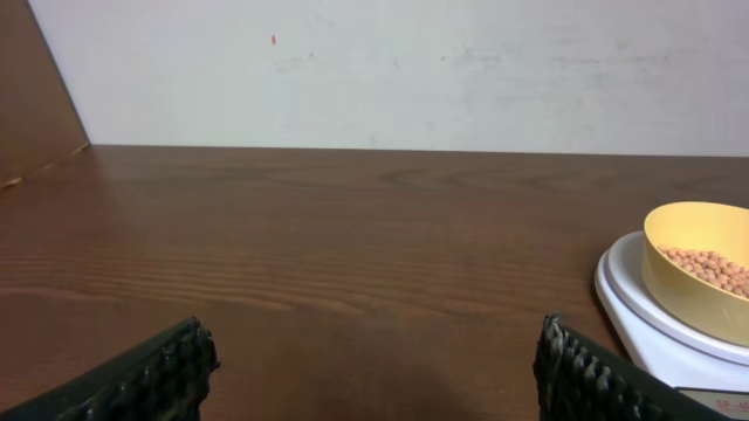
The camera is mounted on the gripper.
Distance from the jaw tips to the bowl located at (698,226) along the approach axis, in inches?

approximately 7.8 inches

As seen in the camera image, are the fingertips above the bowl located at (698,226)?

no

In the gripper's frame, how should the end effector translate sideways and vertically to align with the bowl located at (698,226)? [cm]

25.9 centimeters to the right, 7.3 centimeters down

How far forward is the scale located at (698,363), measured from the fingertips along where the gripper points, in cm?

approximately 10.7 centimeters

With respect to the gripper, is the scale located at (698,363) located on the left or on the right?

right

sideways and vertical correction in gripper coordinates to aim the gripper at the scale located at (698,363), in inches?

8.3 inches to the right, 5.0 inches down

